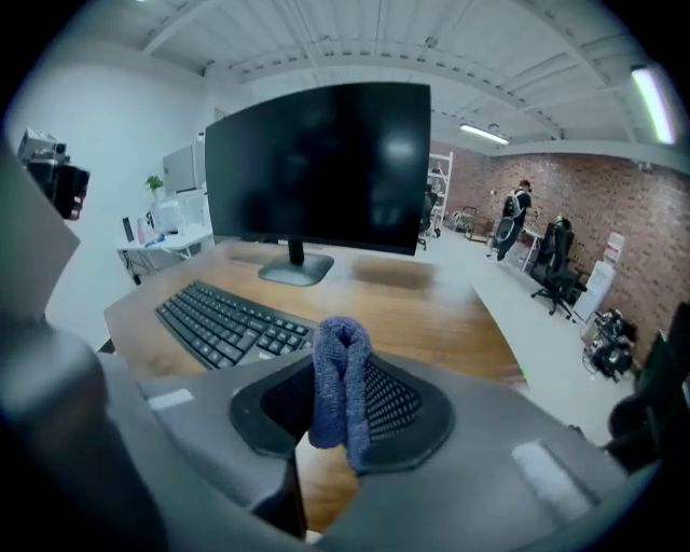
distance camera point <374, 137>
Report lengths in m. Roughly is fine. That's 0.25m.
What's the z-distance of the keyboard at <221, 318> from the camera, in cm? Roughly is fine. 24cm, roughly.
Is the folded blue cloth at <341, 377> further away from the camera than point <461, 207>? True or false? False.
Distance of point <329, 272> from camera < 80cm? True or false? True.
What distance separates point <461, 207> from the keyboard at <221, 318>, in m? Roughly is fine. It comes to 5.55m.
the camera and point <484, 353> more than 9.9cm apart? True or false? True.
